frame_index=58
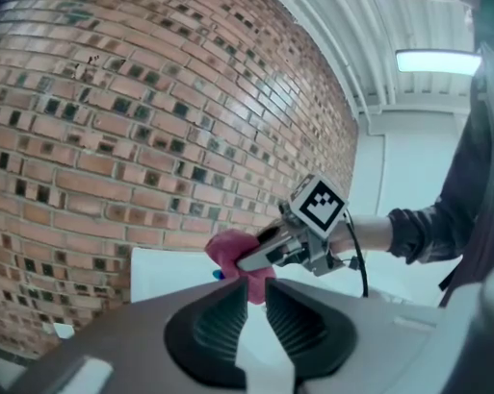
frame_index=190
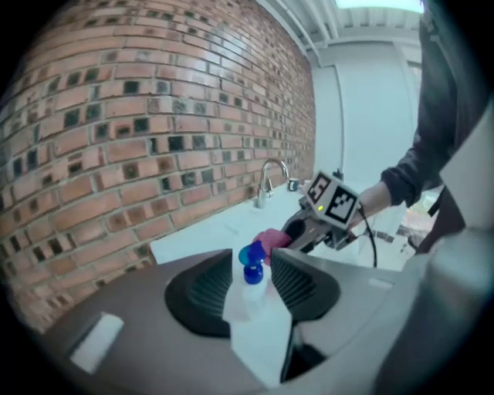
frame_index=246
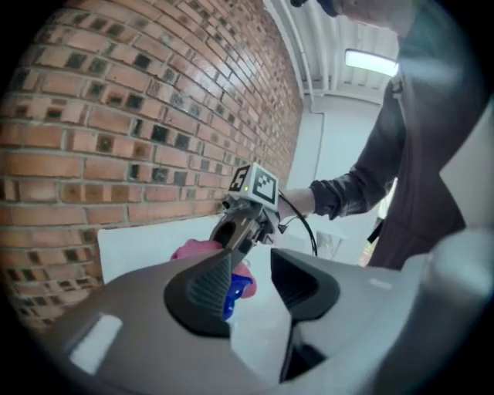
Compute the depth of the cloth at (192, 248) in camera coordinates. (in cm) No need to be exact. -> 14
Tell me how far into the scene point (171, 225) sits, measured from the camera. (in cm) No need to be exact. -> 37
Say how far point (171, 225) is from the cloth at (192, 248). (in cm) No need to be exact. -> 31
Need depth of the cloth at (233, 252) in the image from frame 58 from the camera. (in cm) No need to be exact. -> 22
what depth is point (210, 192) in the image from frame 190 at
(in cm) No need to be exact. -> 45
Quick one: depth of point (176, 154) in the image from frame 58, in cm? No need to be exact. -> 45
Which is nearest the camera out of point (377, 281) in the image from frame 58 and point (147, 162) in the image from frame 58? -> point (147, 162) in the image from frame 58
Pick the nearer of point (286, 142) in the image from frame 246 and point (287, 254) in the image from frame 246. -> point (287, 254) in the image from frame 246
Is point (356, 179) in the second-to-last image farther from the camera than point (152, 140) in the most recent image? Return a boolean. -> true
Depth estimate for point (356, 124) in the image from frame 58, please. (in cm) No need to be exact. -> 152
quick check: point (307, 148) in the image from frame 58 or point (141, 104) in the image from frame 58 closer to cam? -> point (141, 104) in the image from frame 58
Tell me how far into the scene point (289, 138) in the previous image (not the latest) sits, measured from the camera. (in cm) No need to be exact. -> 84
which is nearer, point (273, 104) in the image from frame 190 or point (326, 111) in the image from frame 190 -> point (273, 104) in the image from frame 190
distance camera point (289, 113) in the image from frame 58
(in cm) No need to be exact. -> 73
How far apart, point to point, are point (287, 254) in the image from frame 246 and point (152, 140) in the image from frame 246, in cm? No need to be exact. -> 40
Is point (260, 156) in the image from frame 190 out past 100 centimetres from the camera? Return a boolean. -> false
